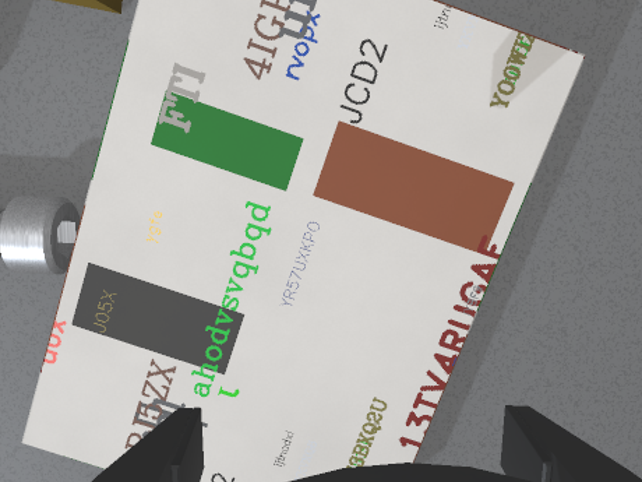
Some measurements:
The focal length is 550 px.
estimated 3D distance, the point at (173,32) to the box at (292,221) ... 0.077 metres.
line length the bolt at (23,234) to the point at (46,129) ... 0.049 metres.
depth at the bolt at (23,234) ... 0.205 metres.
